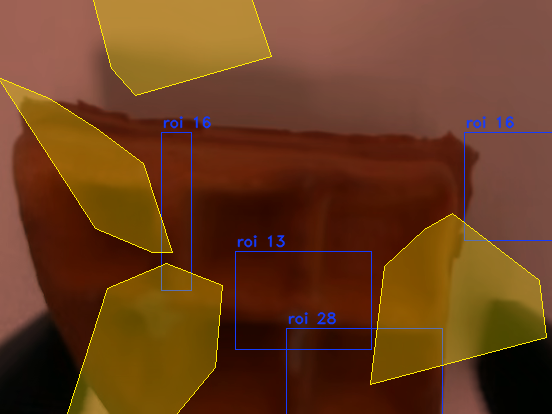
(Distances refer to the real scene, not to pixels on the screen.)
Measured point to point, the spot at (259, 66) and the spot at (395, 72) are 3.4 centimetres apart.
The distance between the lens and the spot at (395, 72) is 10.8 centimetres.
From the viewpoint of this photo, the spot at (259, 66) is 10.9 centimetres away.
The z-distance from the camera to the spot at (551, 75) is 10.7 centimetres.
